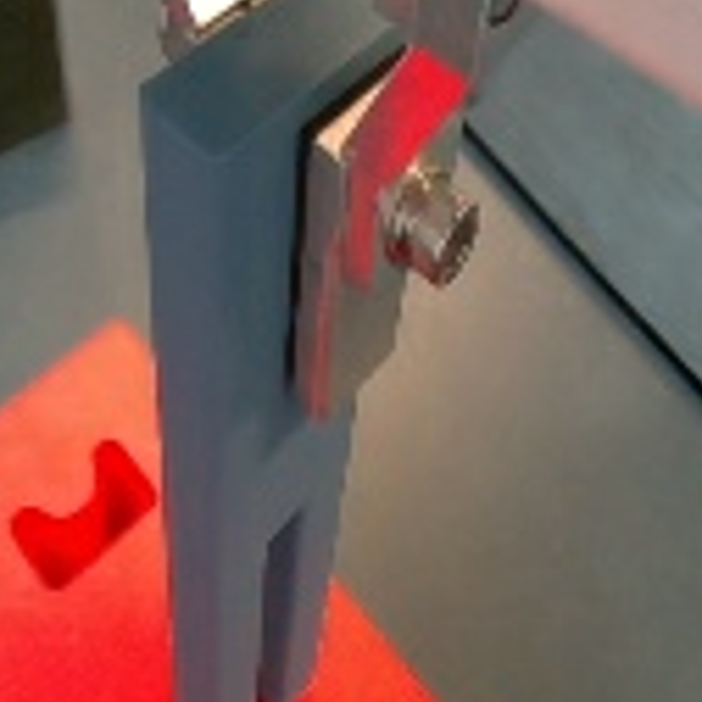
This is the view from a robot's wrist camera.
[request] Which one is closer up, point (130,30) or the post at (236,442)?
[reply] The post at (236,442), by the look of it.
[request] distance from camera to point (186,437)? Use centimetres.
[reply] 14.9 centimetres, roughly.
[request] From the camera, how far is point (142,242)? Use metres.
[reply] Close to 0.400 metres.
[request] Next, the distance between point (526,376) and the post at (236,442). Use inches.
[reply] I'd say 9.9 inches.
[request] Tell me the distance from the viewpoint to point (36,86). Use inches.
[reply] Close to 16.4 inches.
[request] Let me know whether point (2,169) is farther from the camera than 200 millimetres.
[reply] yes
